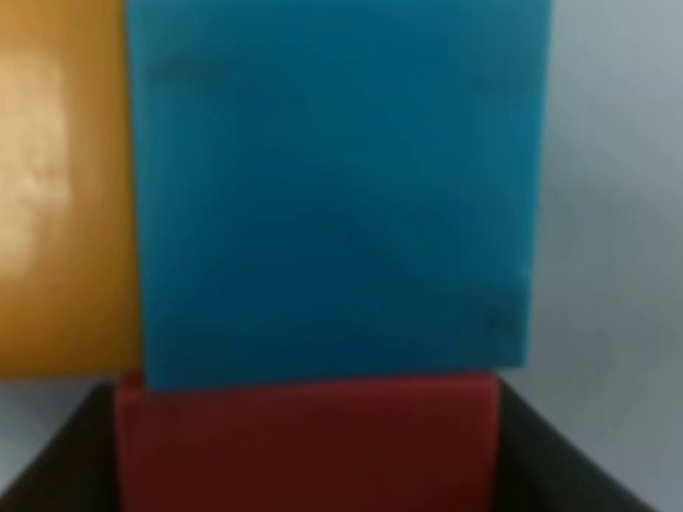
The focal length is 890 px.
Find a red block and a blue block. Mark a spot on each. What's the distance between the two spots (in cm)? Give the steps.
Red block: at (357, 463), depth ~ 10.1 cm
Blue block: at (336, 141), depth ~ 9.0 cm
Gap in the image plane ~ 3.6 cm
Depth gap = 10.1 - 9.0 = 1.1 cm
Straight-line distance = sqrt(gap in the image plane**2 + depth gap**2) = sqrt(3.6**2 + 1.1**2) = 3.8 cm
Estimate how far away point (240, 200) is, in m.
0.095
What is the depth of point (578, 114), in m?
0.128
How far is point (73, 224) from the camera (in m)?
0.095
